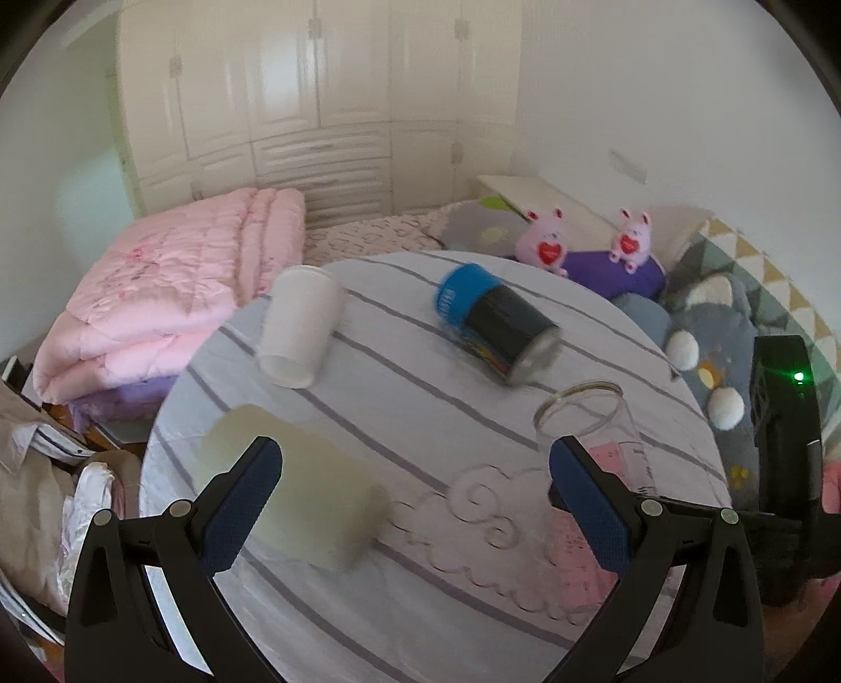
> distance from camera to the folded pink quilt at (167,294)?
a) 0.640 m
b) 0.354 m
a) 0.640 m
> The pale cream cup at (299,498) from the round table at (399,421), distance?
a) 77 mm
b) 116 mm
b) 116 mm
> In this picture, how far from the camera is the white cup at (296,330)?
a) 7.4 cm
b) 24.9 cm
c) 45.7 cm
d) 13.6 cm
b) 24.9 cm
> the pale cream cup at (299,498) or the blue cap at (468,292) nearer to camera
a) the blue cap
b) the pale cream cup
b) the pale cream cup
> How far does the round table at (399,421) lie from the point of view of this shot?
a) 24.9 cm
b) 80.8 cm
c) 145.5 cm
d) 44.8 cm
a) 24.9 cm
